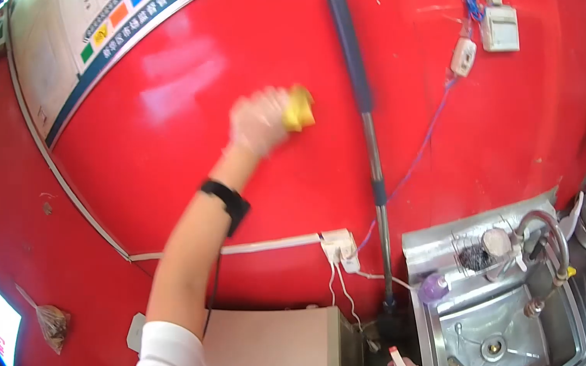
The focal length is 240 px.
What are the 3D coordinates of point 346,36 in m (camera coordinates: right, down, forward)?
(0.074, -0.215, 0.292)

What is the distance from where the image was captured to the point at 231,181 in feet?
1.198

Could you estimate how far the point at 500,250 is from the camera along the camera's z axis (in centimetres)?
36.1

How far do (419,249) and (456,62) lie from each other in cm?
53.8

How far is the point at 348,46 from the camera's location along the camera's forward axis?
0.299 m

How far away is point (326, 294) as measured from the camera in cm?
72.4

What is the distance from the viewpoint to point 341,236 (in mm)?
592

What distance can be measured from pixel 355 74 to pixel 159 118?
96.2 cm

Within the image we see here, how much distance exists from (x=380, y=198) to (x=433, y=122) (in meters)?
0.188

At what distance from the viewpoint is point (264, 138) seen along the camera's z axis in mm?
353

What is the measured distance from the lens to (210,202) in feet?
0.998

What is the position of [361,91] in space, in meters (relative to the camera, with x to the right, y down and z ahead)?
(0.105, -0.145, 0.341)

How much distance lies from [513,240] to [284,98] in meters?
0.617

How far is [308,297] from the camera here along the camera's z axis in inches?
29.31

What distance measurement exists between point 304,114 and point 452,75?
27.7cm

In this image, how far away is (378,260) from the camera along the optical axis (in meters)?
0.670

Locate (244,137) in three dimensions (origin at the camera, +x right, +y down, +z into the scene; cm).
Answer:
(-7.5, -6.9, 35.4)
